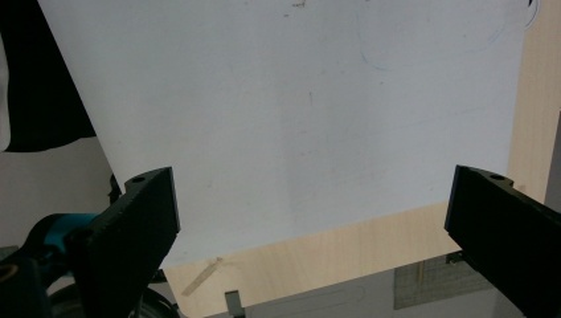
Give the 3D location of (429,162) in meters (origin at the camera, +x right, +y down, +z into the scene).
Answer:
(0.200, 0.005, 0.384)

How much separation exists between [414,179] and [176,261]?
336 millimetres

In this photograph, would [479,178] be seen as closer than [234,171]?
Yes

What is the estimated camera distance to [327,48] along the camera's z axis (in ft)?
1.030

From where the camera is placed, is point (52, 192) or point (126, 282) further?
point (52, 192)

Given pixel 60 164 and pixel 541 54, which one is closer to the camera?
pixel 541 54

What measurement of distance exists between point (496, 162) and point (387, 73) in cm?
22.0

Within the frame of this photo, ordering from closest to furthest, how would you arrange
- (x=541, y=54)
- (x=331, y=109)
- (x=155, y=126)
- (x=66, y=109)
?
(x=155, y=126) < (x=331, y=109) < (x=541, y=54) < (x=66, y=109)

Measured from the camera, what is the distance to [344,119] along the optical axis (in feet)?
1.132

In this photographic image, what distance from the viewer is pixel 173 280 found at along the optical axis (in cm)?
40.1

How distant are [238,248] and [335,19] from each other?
0.990 ft

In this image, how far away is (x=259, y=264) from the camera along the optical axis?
41.5 centimetres

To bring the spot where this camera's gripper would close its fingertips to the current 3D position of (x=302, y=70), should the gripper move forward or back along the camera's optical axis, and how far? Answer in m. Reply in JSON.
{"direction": "forward", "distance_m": 0.205}

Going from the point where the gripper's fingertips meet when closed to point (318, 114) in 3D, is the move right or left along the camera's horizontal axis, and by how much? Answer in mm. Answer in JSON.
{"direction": "right", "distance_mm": 36}

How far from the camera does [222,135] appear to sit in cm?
32.9

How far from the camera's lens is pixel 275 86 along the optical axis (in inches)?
12.56

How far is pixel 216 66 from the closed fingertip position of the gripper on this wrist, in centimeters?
22.9

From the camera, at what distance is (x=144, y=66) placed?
29.2 cm

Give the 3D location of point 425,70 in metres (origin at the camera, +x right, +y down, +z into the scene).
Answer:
(0.173, -0.104, 0.341)

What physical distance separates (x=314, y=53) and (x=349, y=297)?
119.9 cm

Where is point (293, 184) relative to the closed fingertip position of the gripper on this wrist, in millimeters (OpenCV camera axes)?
(8, 26, 251)

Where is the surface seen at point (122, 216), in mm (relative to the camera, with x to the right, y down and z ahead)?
(-38, 14, 68)

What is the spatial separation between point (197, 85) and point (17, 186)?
103.4cm

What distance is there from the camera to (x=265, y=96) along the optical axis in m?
0.321

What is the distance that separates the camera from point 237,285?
42.1 cm

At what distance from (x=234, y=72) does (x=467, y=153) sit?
32.6 cm

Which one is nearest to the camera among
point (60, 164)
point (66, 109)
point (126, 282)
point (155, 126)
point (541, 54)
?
point (126, 282)
